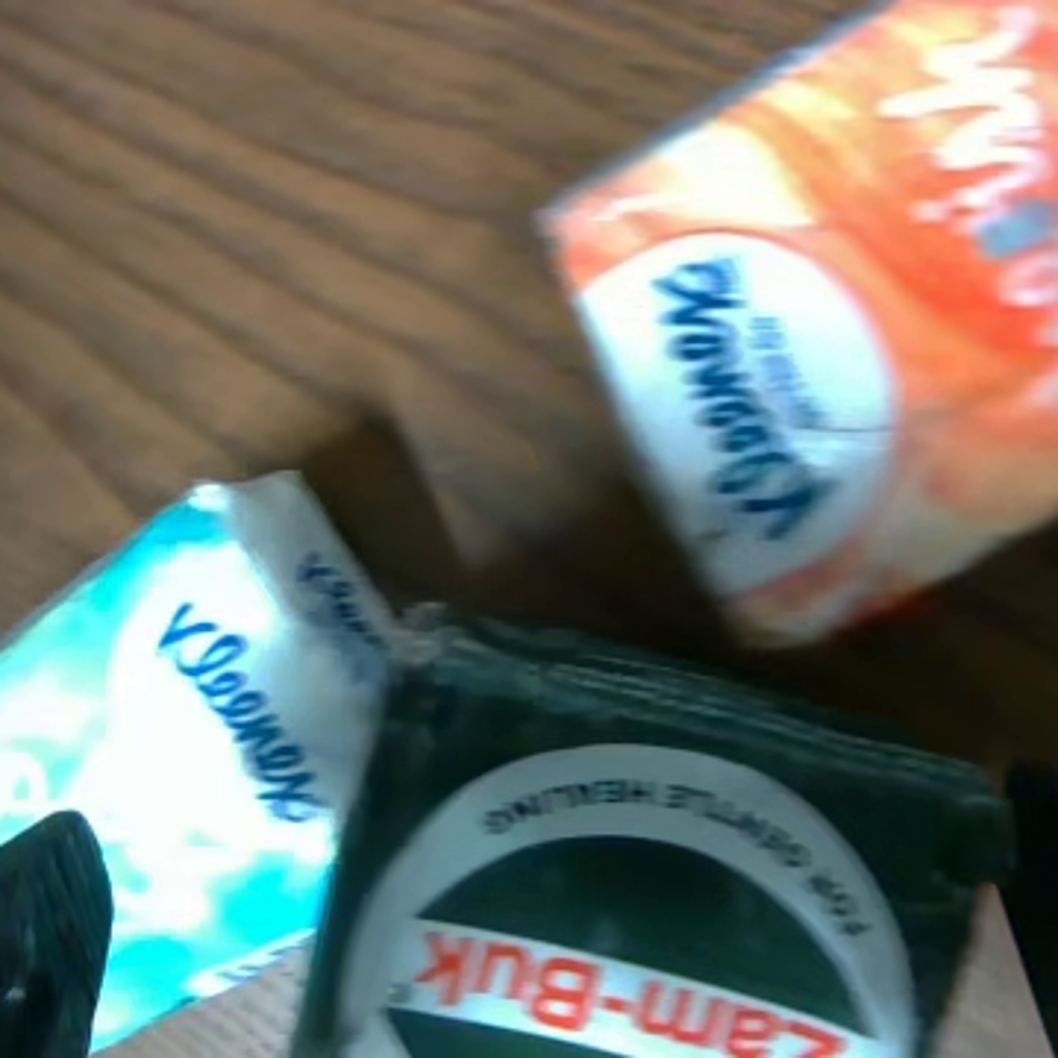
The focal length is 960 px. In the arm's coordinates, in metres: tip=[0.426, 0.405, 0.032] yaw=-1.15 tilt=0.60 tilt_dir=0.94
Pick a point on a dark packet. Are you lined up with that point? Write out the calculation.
Dark packet: pixel (662, 871)
Spot straight below the gripper: (518, 875)
Offset right in the image ~ 0.016 m
Offset up in the image ~ 0.004 m
Image right, in the arm's axes = (cos(yaw), sin(yaw)) = (cos(-1.15), sin(-1.15)) = (0.408, -0.913)
Image up, in the arm's axes = (-sin(yaw), cos(yaw)) = (0.913, 0.408)
Move = offset right * image right + offset up * image up = 0.016 * (0.408, -0.913) + 0.004 * (0.913, 0.408) = (0.010, -0.013) m
Target = tip + move = (0.426, 0.405) + (0.010, -0.013) = (0.436, 0.392) m
Length of the move = sqrt(0.010**2 + (-0.013)**2) = 0.016 m
Lined up (within 0.02 m)? 0.016 < 0.02, so yes
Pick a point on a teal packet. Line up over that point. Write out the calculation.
Teal packet: pixel (166, 709)
Spot straight below the gripper: (518, 875)
Offset right in the image ~ -0.045 m
Offset up in the image ~ 0.014 m
Image right, in the arm's axes = (cos(yaw), sin(yaw)) = (cos(-1.15), sin(-1.15)) = (0.408, -0.913)
Image up, in the arm's axes = (-sin(yaw), cos(yaw)) = (0.913, 0.408)
Move = offset right * image right + offset up * image up = -0.045 * (0.408, -0.913) + 0.014 * (0.913, 0.408) = (-0.006, 0.047) m
Target = tip + move = (0.426, 0.405) + (-0.006, 0.047) = (0.420, 0.452) m
Length of the move = sqrt((-0.006)**2 + 0.047**2) = 0.047 m
Lined up before moving (within 0.02 m)? 0.047 >= 0.02, so no
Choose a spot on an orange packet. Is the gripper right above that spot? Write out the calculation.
Orange packet: pixel (1053, 236)
Spot straight below the gripper: (518, 875)
Offset right in the image ~ 0.049 m
Offset up in the image ~ 0.059 m
Image right, in the arm's axes = (cos(yaw), sin(yaw)) = (cos(-1.15), sin(-1.15)) = (0.408, -0.913)
Image up, in the arm's axes = (-sin(yaw), cos(yaw)) = (0.913, 0.408)
Move = offset right * image right + offset up * image up = 0.049 * (0.408, -0.913) + 0.059 * (0.913, 0.408) = (0.074, -0.021) m
Target = tip + move = (0.426, 0.405) + (0.074, -0.021) = (0.500, 0.384) m
Length of the move = sqrt(0.074**2 + (-0.021)**2) = 0.077 m
Lined up (within 0.02 m)? 0.077 >= 0.02, so no
